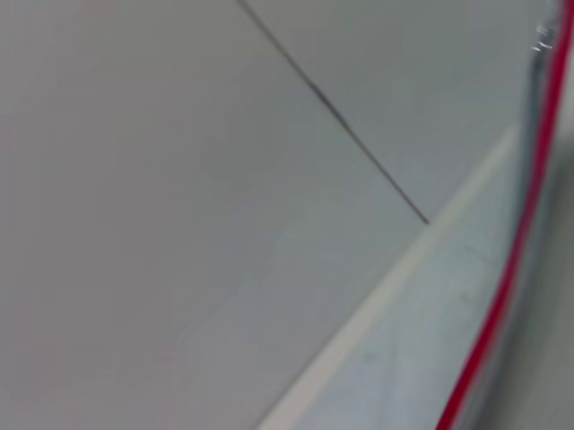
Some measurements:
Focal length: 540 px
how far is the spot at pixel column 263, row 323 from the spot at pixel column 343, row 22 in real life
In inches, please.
roughly 10.5 inches
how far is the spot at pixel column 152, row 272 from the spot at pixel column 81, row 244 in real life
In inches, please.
roughly 2.2 inches
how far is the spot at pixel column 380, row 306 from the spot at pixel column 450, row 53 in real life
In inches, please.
roughly 9.7 inches
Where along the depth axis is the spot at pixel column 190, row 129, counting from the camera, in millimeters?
roughly 420 millimeters
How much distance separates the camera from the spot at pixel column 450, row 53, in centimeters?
roughly 51.7 centimeters
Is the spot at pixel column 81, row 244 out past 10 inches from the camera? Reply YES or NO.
YES
